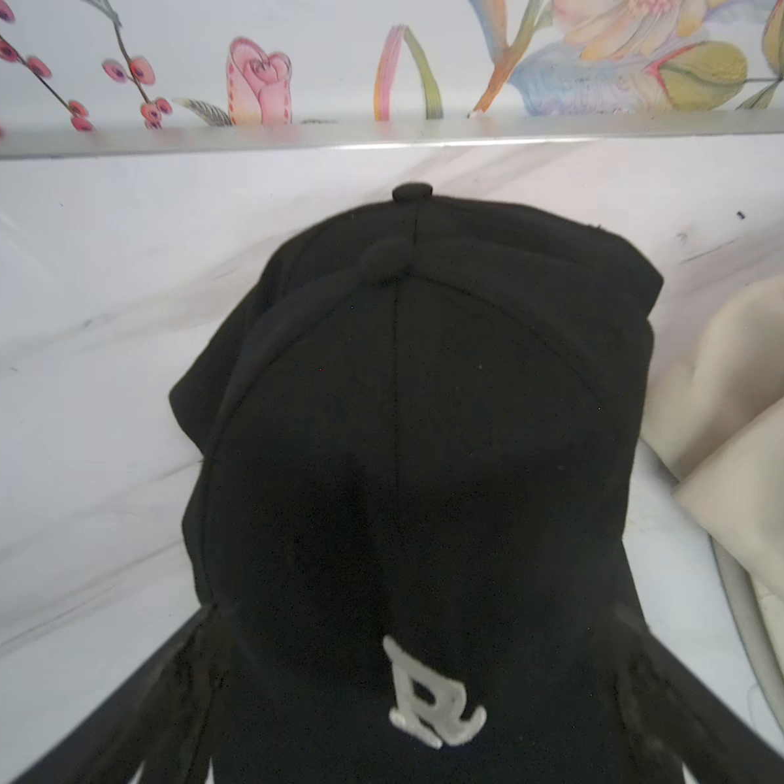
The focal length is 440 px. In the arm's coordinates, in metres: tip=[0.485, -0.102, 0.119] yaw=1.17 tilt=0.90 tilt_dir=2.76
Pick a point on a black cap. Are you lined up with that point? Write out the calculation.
Black cap: at (495, 308)
Where the gripper would land if lowered vertically: (418, 614)
Gap right in the image: about 0.022 m
Gap up in the image: about 0.072 m
Image right, in the arm's axes = (cos(yaw), sin(yaw)) = (cos(1.17), sin(1.17)) = (0.390, 0.921)
Image up, in the arm's axes = (-sin(yaw), cos(yaw)) = (-0.921, 0.390)
Move = gap right * image right + gap up * image up = 0.022 * (0.390, 0.921) + 0.072 * (-0.921, 0.390) = (-0.058, 0.048) m
Target = tip + move = (0.485, -0.102) + (-0.058, 0.048) = (0.427, -0.054) m
Distance to move = sqrt((-0.058)^2 + 0.048^2) = 0.075 m
Lined up (within 0.02 m)? 0.075 >= 0.02, so no
